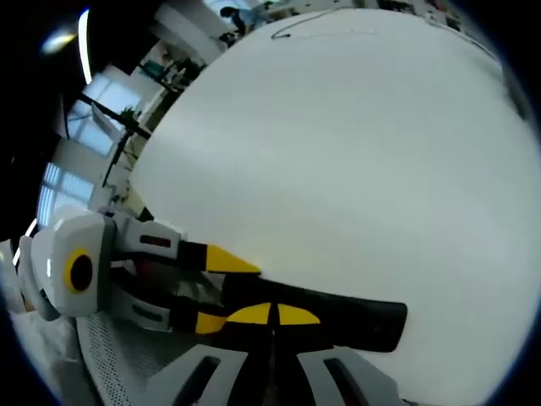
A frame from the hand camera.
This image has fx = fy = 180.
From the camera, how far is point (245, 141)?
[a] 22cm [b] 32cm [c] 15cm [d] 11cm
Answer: [a] 22cm
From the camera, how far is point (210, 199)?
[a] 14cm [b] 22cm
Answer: [b] 22cm
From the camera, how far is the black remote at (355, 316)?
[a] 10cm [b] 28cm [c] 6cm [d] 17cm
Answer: [a] 10cm
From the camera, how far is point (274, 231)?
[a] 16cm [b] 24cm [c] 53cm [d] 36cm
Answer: [a] 16cm
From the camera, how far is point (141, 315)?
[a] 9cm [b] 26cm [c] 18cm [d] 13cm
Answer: [a] 9cm
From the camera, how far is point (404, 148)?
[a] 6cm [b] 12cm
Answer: [b] 12cm
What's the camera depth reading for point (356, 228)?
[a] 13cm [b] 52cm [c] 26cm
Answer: [a] 13cm
